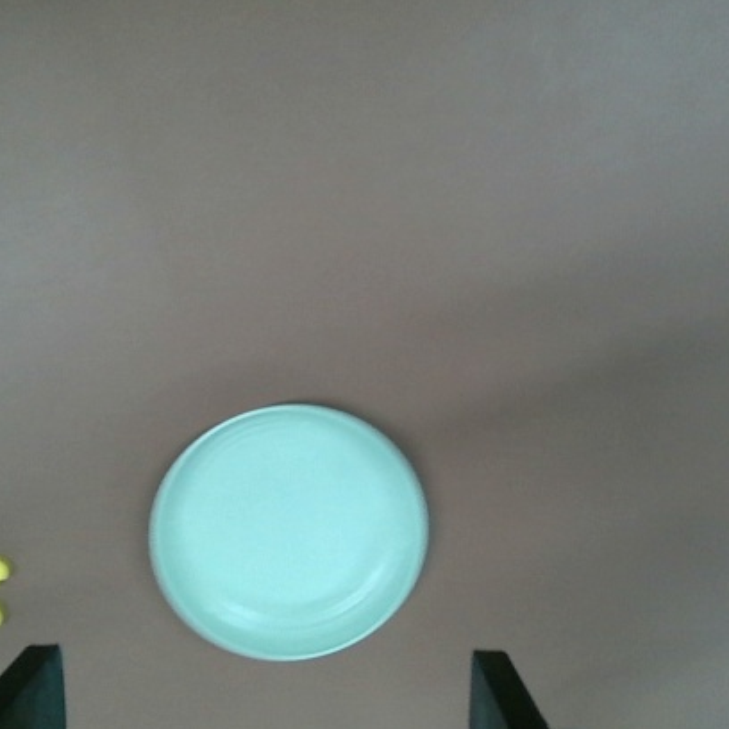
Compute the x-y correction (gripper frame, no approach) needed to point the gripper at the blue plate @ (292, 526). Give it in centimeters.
Shift 0.6 cm left and 6.7 cm down.
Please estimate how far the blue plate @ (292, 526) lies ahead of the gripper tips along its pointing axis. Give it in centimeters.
35.6 cm or so.
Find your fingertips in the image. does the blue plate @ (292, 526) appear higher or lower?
The blue plate @ (292, 526) is higher in the image.
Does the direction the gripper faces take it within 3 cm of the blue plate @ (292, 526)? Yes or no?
No.
